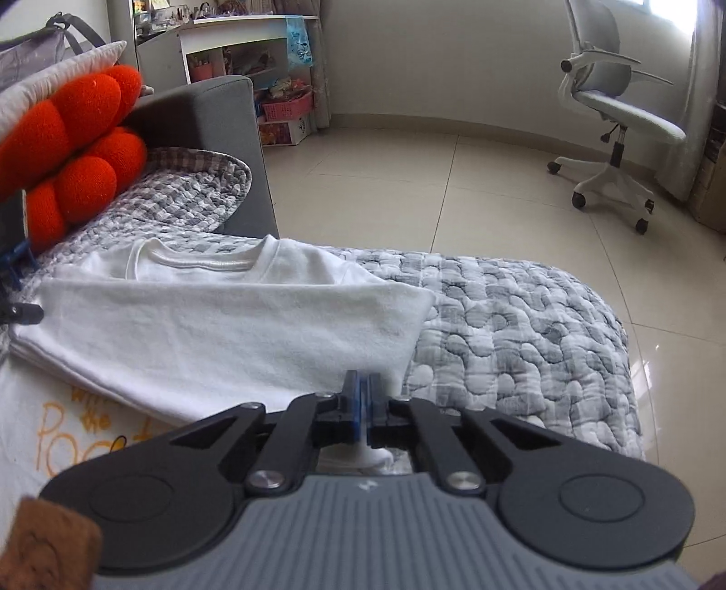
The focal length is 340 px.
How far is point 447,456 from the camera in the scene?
0.210 ft

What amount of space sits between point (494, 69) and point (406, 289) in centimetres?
186.3

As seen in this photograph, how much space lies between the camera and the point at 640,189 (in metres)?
1.091

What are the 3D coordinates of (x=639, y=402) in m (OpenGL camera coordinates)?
(0.618, -0.228, -0.546)

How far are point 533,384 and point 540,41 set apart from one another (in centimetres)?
194.4

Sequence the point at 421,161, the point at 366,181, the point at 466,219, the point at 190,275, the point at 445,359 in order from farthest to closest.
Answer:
the point at 421,161
the point at 366,181
the point at 466,219
the point at 190,275
the point at 445,359

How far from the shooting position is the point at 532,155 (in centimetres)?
153.9

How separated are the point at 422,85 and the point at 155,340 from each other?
193.1 cm

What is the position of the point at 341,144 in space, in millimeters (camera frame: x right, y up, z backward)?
(-124, 836, -1660)

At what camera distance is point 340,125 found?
1.878m

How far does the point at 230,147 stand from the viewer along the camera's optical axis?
1.899 feet

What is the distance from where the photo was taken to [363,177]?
134.2cm

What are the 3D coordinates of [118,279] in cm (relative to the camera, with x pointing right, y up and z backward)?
(-21.9, 1.9, -24.1)

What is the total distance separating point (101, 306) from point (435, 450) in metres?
0.280

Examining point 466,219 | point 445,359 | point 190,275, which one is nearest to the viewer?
point 445,359

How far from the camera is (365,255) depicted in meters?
0.277

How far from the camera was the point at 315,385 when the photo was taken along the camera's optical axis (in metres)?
0.155

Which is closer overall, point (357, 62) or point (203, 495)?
point (203, 495)

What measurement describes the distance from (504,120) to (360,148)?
845 millimetres

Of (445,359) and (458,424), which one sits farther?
(445,359)

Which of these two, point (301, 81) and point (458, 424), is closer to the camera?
point (458, 424)

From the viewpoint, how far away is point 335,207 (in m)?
1.166

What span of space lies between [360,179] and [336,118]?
832 millimetres
